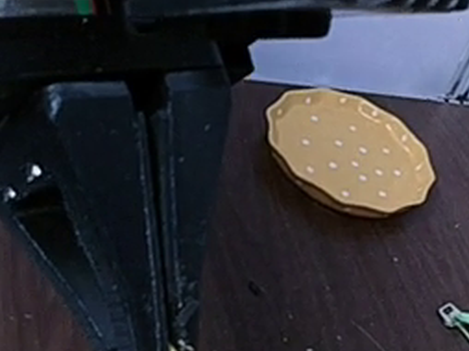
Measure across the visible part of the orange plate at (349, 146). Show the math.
True size ~ 19.2 cm
Opposite edges: (267, 113), (427, 193)
Apparent size = sqrt((427 - 267)**2 + (193 - 113)**2) = 179 px
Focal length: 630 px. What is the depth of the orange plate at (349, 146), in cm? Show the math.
Distance = focal length * true size / apparent size = 630 * 19.2 / 179 = 67.6 cm
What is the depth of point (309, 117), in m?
0.700
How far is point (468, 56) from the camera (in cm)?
87.5
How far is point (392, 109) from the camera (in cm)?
78.6
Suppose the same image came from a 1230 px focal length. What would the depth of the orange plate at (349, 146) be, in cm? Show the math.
Distance = focal length * true size / apparent size = 1230 * 19.2 / 179 = 131.9 cm
